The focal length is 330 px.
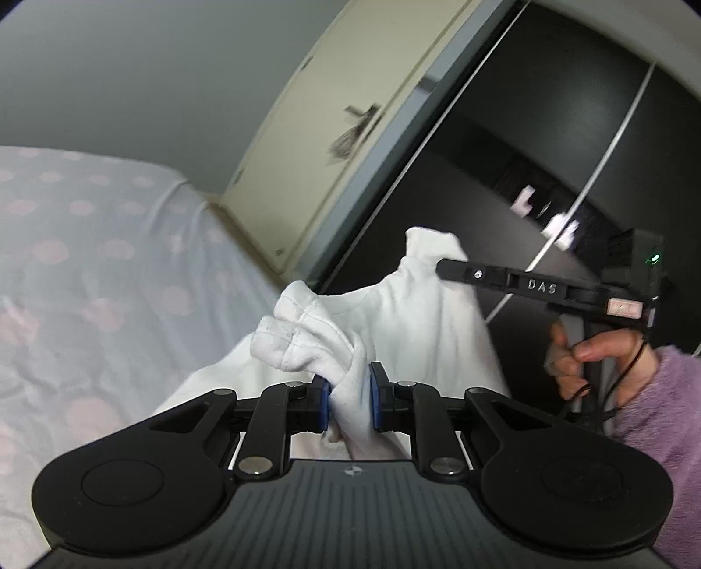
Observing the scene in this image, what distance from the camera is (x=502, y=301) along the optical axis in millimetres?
1295

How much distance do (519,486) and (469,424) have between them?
40 mm

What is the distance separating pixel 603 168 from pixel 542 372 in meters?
0.930

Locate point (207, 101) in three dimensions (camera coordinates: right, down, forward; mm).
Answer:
(-819, -1063, 1476)

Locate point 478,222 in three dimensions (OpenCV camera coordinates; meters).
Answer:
(0.552, -0.299, 1.338)

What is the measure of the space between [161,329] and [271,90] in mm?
1817

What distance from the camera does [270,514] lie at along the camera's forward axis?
4.6 centimetres

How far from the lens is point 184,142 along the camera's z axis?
156.9 centimetres

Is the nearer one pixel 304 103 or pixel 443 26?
pixel 443 26

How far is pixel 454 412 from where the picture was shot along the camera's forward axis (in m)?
0.092

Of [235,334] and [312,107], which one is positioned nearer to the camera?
[235,334]

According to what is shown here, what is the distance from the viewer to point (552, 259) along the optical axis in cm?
117.4

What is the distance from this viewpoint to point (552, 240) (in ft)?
3.836

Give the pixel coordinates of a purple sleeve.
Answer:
(657, 407)

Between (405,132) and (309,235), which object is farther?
(309,235)

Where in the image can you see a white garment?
(394, 302)

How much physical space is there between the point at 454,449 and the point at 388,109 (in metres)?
1.662

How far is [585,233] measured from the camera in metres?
1.085

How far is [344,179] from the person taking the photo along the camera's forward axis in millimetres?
1593
